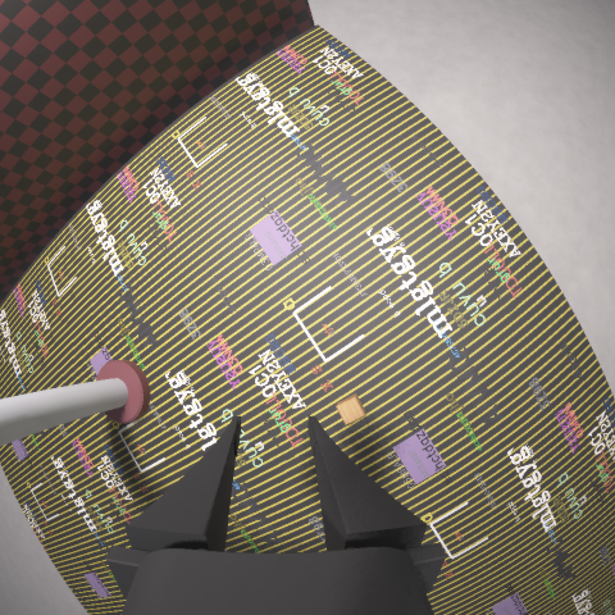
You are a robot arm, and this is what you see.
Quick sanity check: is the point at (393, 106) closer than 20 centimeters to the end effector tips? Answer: no
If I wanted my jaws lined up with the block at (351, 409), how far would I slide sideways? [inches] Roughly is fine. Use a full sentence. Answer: I need to move sideways to line up with the block at (351, 409), and the move is 3 inches right.
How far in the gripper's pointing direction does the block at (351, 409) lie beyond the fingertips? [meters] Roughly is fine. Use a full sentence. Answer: Counting only the direction the gripper points, the block at (351, 409) is ahead of the jaw tips by 0.19 meters.
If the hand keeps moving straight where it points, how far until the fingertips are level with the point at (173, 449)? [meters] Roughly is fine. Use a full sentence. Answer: Projected onto the approach axis, the distance from the fingertips to the point at (173, 449) comes to 0.25 meters.
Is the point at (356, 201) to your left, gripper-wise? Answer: no
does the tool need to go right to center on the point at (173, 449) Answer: no
